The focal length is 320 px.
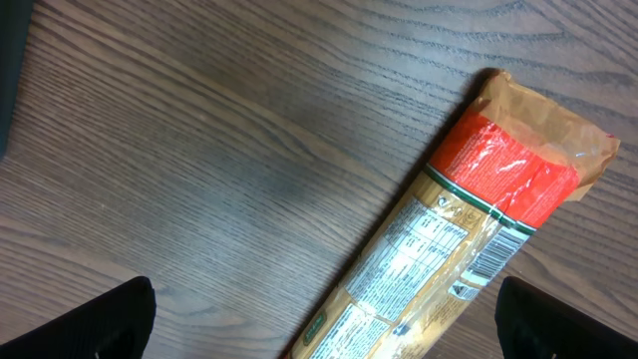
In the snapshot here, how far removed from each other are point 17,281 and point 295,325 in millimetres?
224

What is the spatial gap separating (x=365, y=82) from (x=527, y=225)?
133 millimetres

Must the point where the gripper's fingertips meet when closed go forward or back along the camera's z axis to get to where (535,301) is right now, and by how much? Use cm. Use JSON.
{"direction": "back", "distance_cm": 2.0}

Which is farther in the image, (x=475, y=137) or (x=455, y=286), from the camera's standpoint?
(x=455, y=286)

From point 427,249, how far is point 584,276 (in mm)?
143

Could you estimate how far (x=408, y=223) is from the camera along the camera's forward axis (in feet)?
0.66

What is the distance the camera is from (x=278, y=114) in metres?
0.21

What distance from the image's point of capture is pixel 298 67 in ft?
0.65

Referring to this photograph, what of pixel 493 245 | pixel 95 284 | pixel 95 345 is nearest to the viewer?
pixel 95 345

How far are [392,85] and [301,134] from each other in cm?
6.4

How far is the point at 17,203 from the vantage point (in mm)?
231

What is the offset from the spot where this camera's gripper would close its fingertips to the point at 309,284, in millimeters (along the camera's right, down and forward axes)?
(-7, 47, 155)

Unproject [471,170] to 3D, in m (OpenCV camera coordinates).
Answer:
(0.086, -0.006, 0.183)

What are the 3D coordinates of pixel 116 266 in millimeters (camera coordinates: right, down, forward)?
(-157, 67, 248)

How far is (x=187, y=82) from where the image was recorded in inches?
7.89

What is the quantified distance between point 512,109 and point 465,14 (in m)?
0.06

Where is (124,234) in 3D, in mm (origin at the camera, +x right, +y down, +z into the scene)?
(-145, 41, 238)

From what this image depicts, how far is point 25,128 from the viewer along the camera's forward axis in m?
0.21

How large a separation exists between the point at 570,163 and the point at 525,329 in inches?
5.77

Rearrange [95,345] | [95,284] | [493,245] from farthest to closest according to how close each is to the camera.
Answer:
1. [95,284]
2. [493,245]
3. [95,345]

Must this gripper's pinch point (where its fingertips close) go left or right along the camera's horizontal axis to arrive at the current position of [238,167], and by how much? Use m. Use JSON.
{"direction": "left", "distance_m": 0.053}

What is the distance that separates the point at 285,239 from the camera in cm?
23.7

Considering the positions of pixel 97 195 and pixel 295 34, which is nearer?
pixel 295 34

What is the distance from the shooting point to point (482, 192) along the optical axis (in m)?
0.19

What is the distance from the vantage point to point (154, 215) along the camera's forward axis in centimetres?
23.3

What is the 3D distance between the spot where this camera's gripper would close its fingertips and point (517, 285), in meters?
0.06

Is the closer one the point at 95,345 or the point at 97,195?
the point at 95,345
